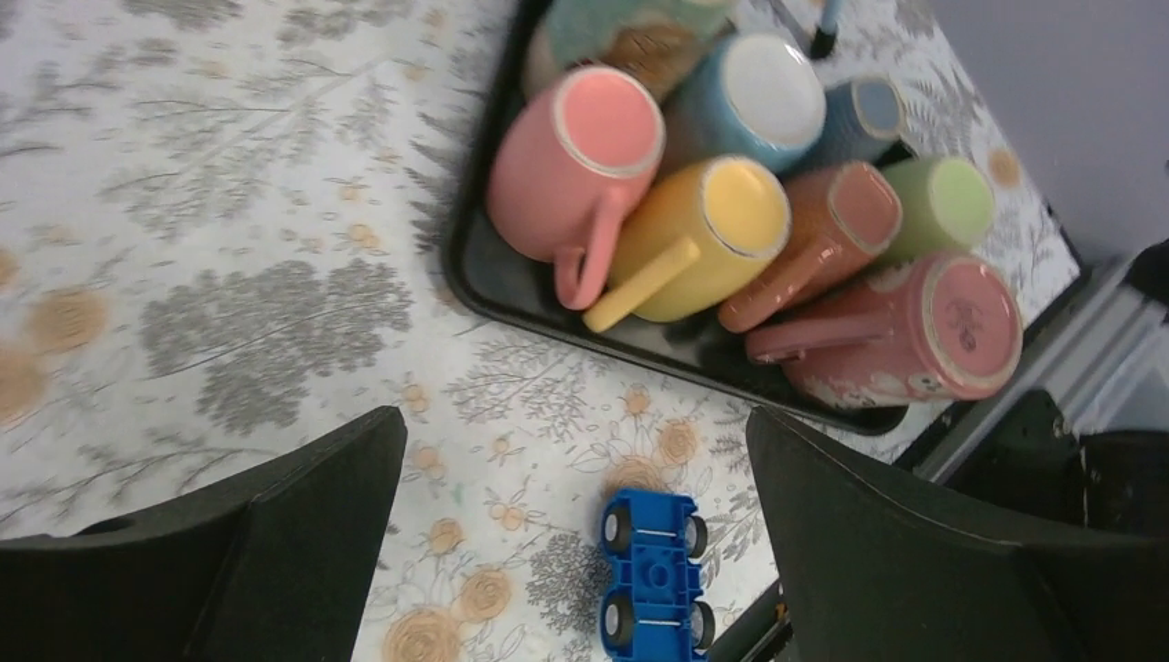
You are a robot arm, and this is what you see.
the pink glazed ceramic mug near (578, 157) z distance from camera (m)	0.27
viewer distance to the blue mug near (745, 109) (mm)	331
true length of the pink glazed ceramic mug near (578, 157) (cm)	12
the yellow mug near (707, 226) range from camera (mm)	292
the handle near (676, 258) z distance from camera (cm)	30
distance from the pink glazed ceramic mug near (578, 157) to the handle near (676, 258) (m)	0.07
